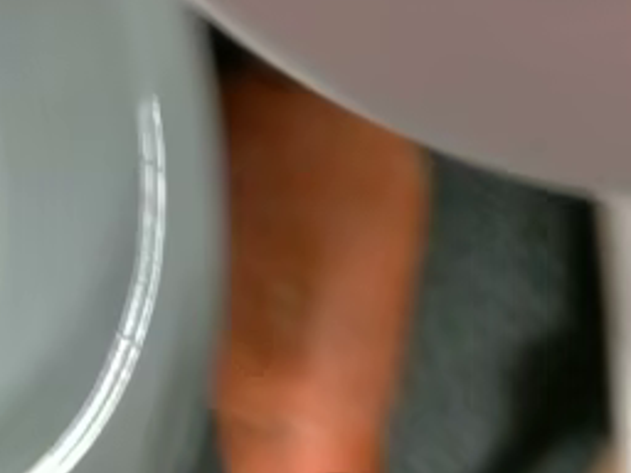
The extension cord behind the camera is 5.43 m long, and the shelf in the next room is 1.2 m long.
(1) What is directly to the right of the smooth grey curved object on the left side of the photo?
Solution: A blurry orange-brown shape
(2) Where along the depth axis is the spot at (314, 311), counting from the camera? I need it in centimetres.
Solution: approximately 11.2 centimetres
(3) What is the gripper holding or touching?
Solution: I can't tell, because no gripper fingers can be clearly made out in this blurry close-up.
(4) For the log: distance between the point at (366, 444) and the point at (585, 420)? I need it in centimetres.
Solution: approximately 4.1 centimetres
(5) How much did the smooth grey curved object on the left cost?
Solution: Can't tell from the photo
(6) What distance is there between the spot at (314, 311) and the point at (590, 250)? I need it in centimetres.
Solution: approximately 4.7 centimetres
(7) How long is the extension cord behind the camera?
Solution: The extension cord is 5.43 m long.
(8) Which of the point at (279, 173) and the point at (366, 444) is at the greater distance from the camera?
Solution: the point at (366, 444)
